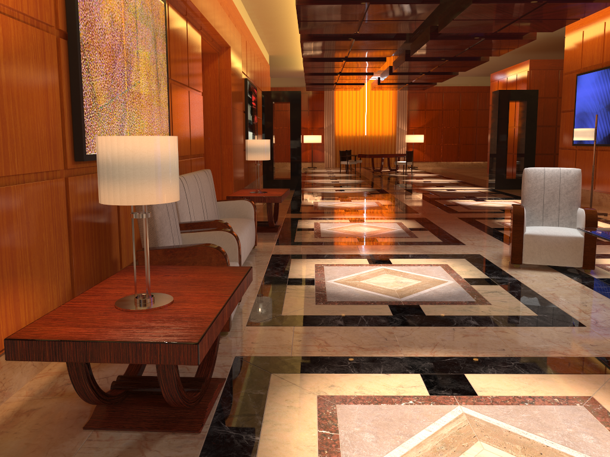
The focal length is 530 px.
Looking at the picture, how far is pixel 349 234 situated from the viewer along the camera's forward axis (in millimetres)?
7110

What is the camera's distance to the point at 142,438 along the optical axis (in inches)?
87.7

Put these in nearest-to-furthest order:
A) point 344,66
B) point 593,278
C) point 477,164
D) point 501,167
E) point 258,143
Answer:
point 593,278 → point 258,143 → point 501,167 → point 344,66 → point 477,164

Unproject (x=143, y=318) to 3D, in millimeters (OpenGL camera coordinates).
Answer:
(-657, -450, -2146)

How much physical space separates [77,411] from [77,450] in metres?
0.34

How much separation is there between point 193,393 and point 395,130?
23169 mm

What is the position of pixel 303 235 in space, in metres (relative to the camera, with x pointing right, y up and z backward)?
(-0.02, -0.37, -7.03)

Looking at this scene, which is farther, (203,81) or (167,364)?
(203,81)

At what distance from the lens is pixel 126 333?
6.48 ft

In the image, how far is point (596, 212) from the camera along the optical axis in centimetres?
492

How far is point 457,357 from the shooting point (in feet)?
10.0

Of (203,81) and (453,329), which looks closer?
(453,329)

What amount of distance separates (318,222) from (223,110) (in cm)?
238

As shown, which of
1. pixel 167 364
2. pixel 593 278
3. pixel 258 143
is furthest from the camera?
pixel 258 143

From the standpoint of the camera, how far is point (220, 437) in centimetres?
224

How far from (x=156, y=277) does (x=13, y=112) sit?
3.50 feet

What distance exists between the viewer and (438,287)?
4523 mm

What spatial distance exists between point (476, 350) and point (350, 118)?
72.5 feet

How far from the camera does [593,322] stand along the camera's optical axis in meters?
3.64

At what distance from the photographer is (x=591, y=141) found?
10229 millimetres

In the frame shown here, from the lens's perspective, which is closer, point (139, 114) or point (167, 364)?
point (167, 364)

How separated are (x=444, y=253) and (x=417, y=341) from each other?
2.71m

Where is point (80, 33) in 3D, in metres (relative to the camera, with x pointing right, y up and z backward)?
(-1.35, 1.05, -3.16)
